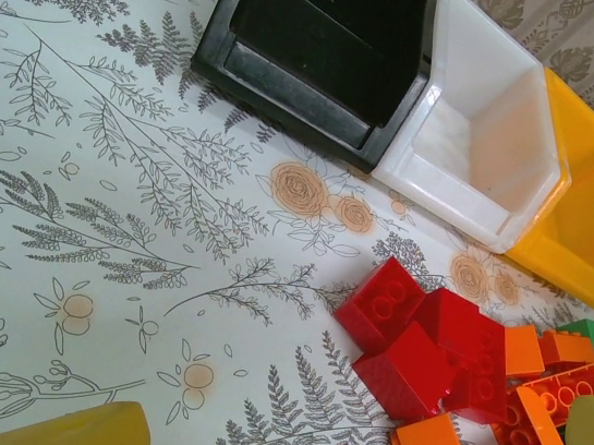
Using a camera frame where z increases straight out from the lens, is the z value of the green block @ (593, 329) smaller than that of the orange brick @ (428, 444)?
no
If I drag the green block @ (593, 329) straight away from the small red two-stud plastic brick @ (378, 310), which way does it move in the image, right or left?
right
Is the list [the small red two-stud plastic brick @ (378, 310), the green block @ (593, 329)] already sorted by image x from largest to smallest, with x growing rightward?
no
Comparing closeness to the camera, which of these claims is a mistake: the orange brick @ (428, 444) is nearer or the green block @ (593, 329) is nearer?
the green block is nearer
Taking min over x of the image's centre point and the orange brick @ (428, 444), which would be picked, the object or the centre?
the centre
